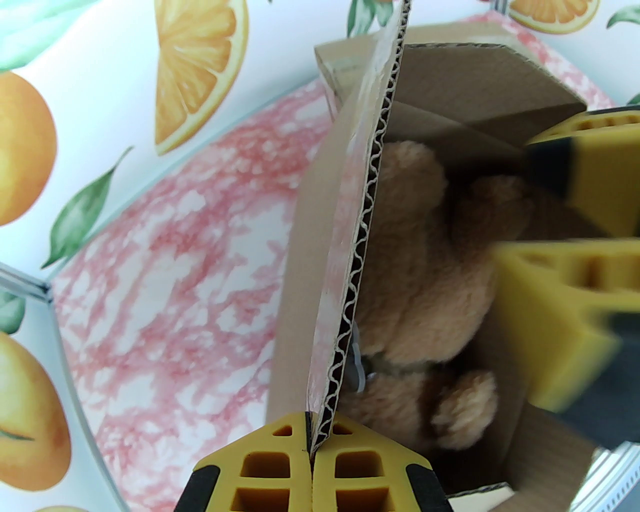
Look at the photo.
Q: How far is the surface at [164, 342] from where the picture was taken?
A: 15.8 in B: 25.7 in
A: A
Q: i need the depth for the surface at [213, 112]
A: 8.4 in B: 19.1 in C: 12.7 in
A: B
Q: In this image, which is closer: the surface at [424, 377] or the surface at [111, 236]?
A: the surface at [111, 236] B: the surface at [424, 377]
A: B
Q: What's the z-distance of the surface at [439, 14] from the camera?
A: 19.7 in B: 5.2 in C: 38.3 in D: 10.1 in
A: A
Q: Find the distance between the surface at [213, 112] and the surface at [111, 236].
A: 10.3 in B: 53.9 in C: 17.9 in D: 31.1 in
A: A
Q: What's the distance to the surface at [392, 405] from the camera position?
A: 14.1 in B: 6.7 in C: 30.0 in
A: B
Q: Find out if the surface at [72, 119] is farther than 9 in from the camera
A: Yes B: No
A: A
